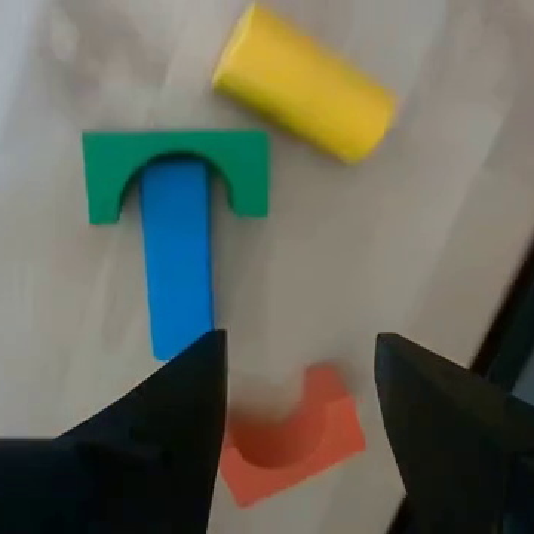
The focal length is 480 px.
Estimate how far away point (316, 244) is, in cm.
20.9
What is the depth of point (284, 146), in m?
0.194
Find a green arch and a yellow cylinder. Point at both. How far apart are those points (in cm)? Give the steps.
Green arch: at (117, 150), depth ≈ 15.7 cm
Yellow cylinder: at (279, 73), depth ≈ 15.7 cm
Offset across the image ≈ 5.9 cm
Depth offset = 15.7 - 15.7 = 0.0 cm
Distance = √(offset across the image² + depth offset²) = √(5.9² + 0.0²) = 5.9 cm
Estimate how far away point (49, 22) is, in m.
0.163
